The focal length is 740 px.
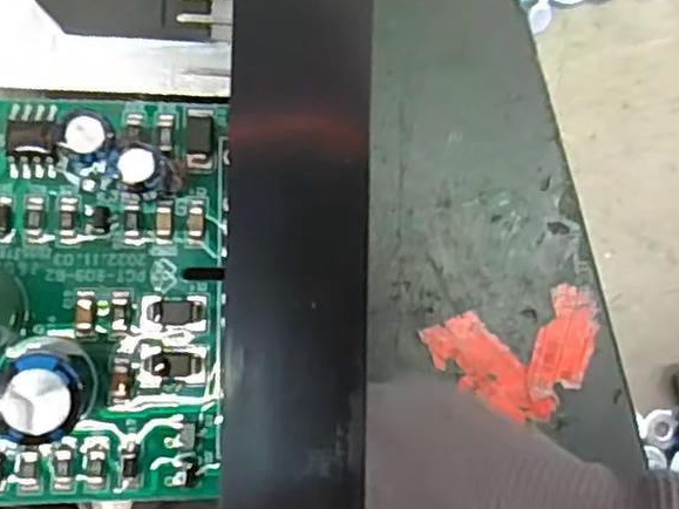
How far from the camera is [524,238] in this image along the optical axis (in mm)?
234

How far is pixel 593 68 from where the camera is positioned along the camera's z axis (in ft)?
1.085

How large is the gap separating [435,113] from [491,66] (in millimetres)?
25

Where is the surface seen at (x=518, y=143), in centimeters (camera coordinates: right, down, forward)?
(5.8, -3.6, 23.6)

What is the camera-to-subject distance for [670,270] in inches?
12.88

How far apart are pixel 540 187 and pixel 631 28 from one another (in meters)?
0.145

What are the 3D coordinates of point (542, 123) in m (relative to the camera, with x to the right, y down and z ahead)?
(0.067, -0.042, 0.238)

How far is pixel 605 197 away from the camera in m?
0.328

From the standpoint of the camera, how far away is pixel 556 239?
23.5cm

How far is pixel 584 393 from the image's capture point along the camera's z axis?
0.233 metres

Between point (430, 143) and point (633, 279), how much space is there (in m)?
0.149

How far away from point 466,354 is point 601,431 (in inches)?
1.93

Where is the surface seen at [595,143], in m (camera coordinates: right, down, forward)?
(0.116, -0.050, 0.328)

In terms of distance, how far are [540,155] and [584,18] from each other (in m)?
0.129

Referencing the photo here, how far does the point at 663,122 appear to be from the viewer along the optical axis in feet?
1.091

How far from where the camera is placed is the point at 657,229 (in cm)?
33.0

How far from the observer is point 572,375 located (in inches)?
9.18

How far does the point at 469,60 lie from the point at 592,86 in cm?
12.0
